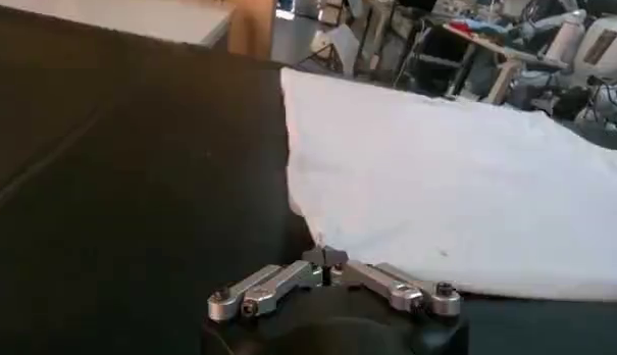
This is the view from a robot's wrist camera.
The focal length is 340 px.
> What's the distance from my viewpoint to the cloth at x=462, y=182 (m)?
0.399 m
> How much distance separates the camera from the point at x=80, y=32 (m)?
0.591 m
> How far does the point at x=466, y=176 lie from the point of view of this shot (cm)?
41.2 cm
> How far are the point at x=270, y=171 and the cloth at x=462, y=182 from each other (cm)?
22.7 cm
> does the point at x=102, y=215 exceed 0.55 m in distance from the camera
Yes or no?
no
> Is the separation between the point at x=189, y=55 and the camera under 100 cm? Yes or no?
yes
